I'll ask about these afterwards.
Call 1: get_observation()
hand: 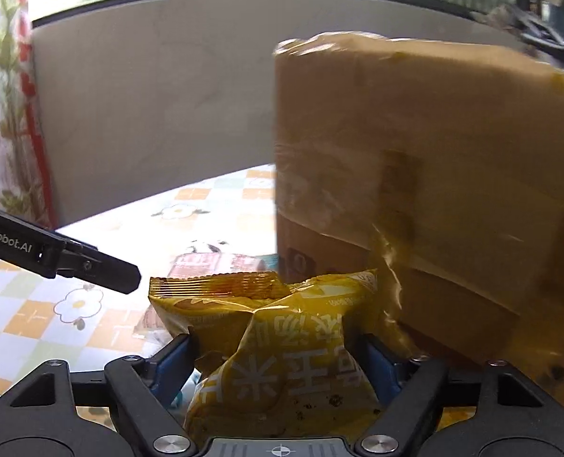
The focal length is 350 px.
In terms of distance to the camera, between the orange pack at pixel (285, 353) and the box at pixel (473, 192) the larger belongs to the box.
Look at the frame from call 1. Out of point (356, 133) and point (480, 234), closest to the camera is point (480, 234).
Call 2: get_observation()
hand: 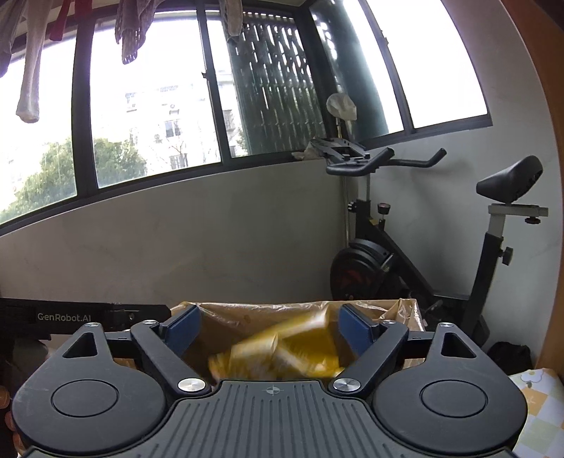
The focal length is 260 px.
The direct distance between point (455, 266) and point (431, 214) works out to 0.258 m.
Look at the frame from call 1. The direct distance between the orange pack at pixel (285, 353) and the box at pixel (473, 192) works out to 0.133 m.
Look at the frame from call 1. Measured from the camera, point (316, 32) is 1.064 m away.
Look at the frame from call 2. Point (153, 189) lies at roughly 1.054 m from the camera.
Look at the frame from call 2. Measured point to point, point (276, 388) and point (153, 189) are 1.153 m apart.
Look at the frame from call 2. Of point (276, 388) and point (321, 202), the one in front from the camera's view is point (276, 388).
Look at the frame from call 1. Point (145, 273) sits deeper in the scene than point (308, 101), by 0.129 m.
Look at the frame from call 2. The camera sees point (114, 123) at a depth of 1.071 m.
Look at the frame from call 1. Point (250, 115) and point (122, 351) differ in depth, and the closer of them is point (122, 351).
